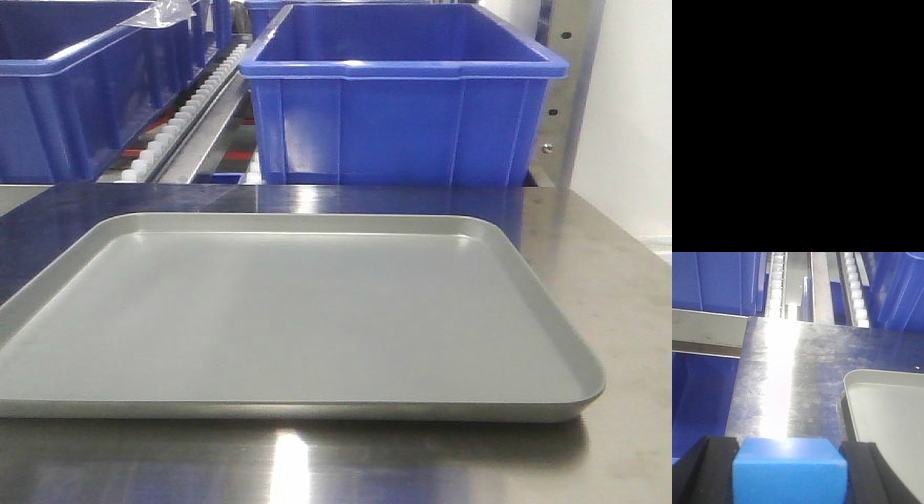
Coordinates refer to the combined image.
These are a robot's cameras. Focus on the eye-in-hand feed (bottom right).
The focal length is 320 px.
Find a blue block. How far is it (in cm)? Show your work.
Position in the image: (790, 500)
Edges: (733, 500), (844, 500)
Size in pixels = 844 - 733 = 111 px
Actual size ≈ 3.2 cm
Distance from the camera = focal length · actual size / size in pixels = 320 · 3.2 / 111 = 9.2 cm
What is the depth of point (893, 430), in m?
0.36
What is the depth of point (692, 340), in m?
0.61
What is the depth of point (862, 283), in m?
0.68
